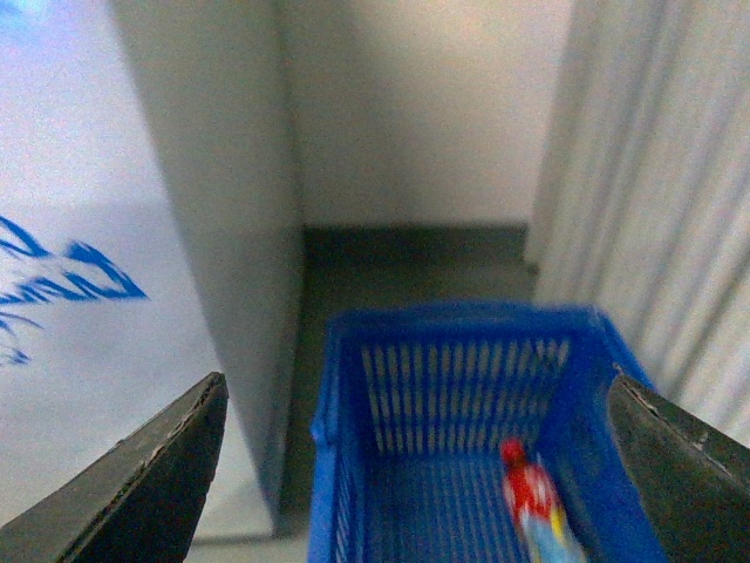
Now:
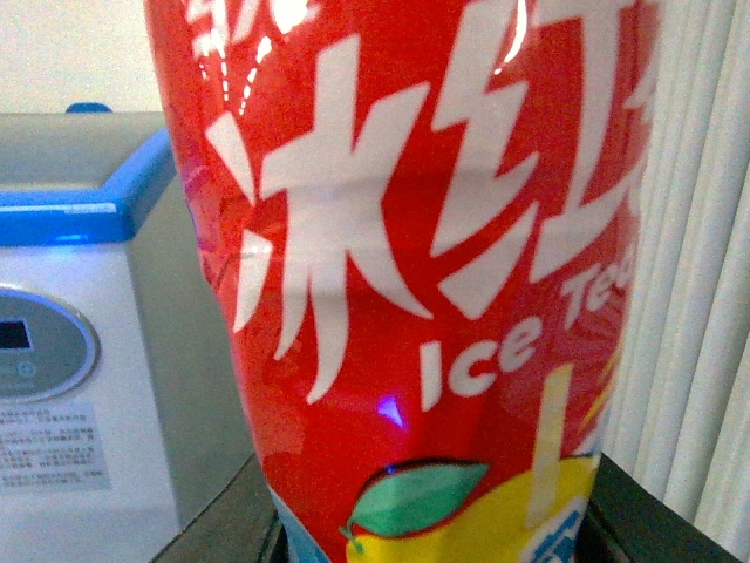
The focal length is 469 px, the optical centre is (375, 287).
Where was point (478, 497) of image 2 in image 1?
moved
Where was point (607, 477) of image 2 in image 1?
on the gripper
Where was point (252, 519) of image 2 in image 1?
on the gripper
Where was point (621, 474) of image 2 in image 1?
on the gripper
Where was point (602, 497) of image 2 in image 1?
on the gripper
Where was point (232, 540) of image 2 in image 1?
on the gripper
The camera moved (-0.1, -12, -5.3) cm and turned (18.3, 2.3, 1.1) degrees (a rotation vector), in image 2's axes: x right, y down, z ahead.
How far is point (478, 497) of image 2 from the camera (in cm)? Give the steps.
Same point in image 1: it moved, so can't triangulate
Estimated depth ≈ 6.0 cm
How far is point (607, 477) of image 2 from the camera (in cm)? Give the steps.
Same point in image 1: it moves with the camera, so can't triangulate
Estimated depth ≈ 7.2 cm
